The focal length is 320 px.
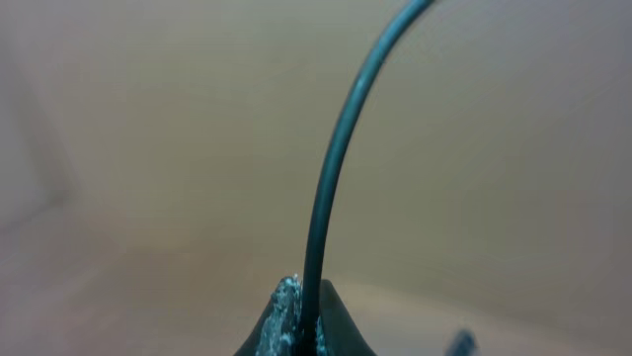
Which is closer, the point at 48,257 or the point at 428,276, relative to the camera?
the point at 428,276

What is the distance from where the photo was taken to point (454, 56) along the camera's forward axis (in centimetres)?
37.7

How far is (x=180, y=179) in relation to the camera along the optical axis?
0.674m

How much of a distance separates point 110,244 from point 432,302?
0.737 m

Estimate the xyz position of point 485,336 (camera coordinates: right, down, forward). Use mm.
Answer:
(275, 257, 508)

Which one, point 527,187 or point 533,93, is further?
point 527,187

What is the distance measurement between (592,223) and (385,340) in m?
0.333

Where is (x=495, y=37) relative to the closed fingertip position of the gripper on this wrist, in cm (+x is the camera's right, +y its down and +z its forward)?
(20.3, -18.9, 25.8)

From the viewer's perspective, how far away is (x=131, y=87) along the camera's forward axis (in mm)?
607

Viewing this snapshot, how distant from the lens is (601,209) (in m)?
0.392

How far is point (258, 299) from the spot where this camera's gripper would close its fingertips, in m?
0.556

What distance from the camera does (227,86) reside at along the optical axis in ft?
1.706

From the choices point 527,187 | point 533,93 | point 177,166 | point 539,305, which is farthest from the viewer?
point 177,166

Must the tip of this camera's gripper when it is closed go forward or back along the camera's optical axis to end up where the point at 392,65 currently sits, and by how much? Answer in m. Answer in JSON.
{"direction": "forward", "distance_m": 0.314}

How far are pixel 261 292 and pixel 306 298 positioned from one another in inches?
22.96

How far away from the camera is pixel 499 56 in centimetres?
36.1

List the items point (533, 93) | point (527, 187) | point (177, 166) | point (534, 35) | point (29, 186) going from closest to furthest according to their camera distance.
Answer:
point (534, 35) < point (533, 93) < point (527, 187) < point (177, 166) < point (29, 186)

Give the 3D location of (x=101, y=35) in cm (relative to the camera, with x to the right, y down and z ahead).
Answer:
(-38.4, -25.6, 57.5)

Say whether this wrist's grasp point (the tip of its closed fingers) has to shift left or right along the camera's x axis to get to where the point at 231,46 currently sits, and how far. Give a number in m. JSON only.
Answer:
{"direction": "left", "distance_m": 0.123}

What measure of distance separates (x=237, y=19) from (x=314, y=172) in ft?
0.844

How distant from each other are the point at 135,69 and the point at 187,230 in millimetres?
364

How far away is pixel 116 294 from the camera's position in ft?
2.091

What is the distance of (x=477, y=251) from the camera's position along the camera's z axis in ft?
1.592

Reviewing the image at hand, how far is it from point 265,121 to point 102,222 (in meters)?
0.631

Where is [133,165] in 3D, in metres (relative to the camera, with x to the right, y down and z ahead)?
(-0.403, -0.024, 0.715)

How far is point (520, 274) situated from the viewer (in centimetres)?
47.5
